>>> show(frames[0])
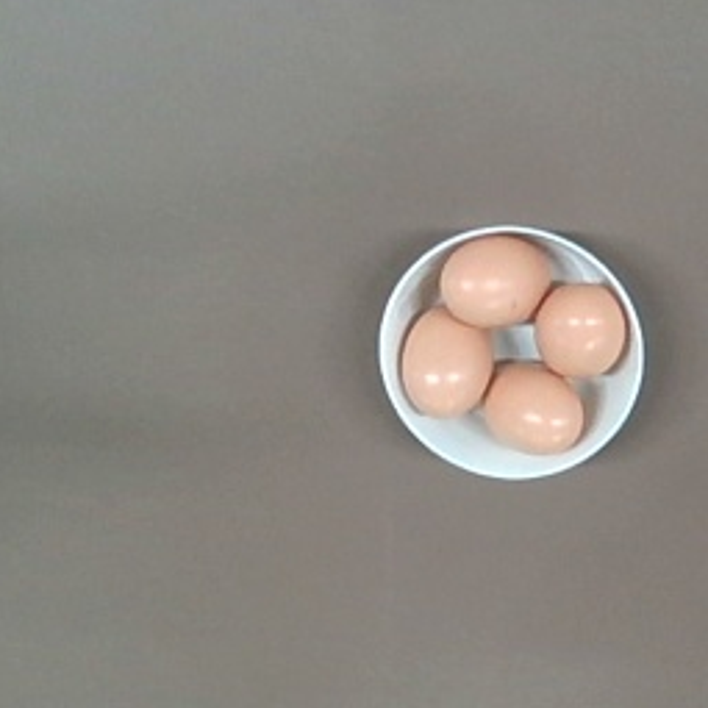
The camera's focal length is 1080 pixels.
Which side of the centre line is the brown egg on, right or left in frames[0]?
Right

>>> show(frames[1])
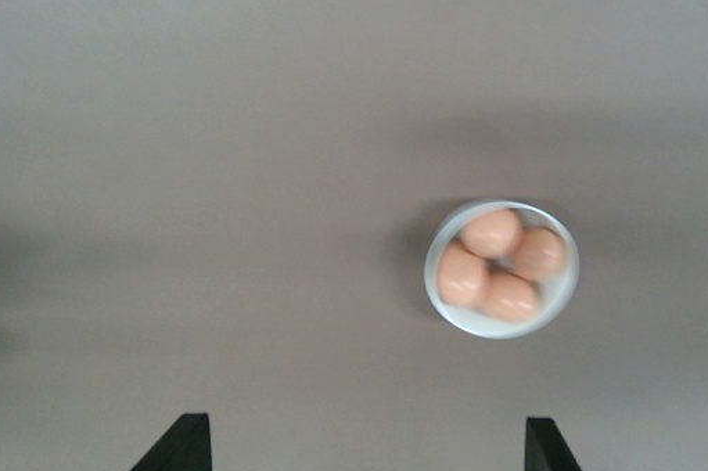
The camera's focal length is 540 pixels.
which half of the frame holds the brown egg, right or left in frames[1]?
Right

